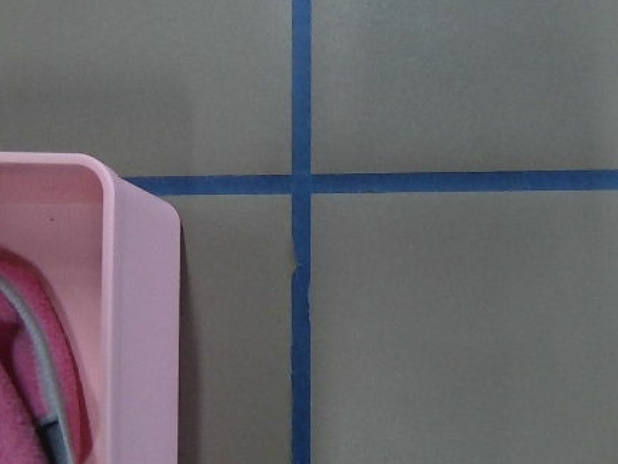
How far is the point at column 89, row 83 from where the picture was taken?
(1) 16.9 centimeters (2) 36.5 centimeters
2

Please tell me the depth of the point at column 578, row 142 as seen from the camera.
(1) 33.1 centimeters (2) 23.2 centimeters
1

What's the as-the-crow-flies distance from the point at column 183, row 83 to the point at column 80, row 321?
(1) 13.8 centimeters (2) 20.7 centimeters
1

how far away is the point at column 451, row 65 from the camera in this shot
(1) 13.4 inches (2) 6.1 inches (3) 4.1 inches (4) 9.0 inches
1

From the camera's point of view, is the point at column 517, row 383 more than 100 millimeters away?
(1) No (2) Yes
2

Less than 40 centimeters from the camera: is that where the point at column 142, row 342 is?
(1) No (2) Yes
2

